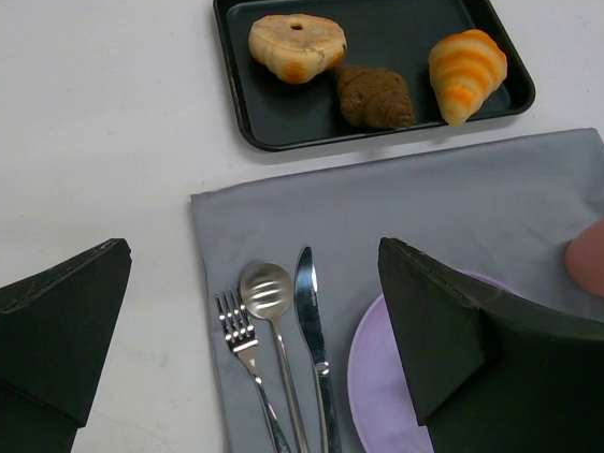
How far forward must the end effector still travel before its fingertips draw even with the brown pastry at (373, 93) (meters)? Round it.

0.26 meters or so.

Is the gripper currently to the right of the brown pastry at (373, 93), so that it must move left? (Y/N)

N

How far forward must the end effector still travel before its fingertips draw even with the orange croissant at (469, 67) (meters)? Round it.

0.30 meters from the fingertips.

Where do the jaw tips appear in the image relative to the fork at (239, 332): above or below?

In the image, the jaw tips are above the fork at (239, 332).

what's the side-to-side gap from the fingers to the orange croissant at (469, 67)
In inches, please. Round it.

Around 9 inches right.

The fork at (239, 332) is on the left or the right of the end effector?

The answer is left.

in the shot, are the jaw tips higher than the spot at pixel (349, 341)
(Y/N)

Y.

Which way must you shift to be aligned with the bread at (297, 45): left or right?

Right, as far as I can tell.

